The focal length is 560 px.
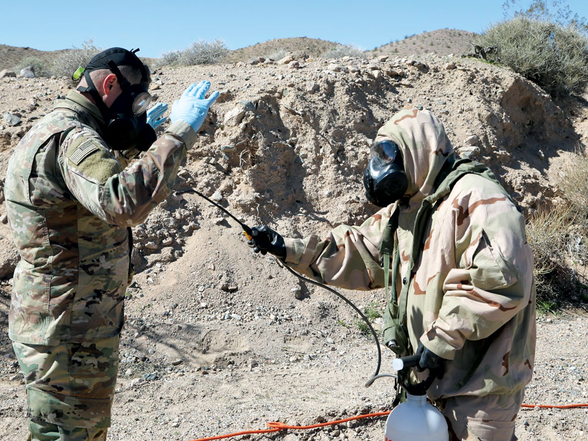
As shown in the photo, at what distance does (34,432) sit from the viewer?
2385mm

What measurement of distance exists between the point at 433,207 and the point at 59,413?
5.90 feet

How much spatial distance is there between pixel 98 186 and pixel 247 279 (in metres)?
4.39

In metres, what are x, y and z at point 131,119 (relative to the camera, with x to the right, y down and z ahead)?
(-0.75, -0.47, 2.57)

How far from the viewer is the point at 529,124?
962 cm

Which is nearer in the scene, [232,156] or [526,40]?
[232,156]

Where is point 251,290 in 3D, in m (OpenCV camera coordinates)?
(-0.48, 0.79, 6.26)

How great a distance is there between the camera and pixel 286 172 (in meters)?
7.41

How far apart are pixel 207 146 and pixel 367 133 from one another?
235cm

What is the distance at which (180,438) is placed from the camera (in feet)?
12.4

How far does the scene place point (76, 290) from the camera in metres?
2.37

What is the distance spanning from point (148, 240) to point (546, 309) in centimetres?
504

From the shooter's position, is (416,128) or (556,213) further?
(556,213)

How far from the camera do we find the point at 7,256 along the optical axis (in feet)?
19.0

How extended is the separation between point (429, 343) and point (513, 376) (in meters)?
0.35

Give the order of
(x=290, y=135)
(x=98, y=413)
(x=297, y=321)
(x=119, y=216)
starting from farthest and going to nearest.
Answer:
(x=290, y=135)
(x=297, y=321)
(x=98, y=413)
(x=119, y=216)

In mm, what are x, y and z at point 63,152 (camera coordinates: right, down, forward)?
(-901, -263, 2165)

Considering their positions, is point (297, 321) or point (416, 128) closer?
point (416, 128)

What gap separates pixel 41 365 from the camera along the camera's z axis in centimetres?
233

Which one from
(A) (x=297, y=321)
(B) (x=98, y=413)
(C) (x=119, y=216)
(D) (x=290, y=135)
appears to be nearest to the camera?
(C) (x=119, y=216)

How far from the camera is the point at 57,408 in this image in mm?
2352

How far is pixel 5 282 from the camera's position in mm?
5730

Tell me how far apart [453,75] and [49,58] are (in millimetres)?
17789
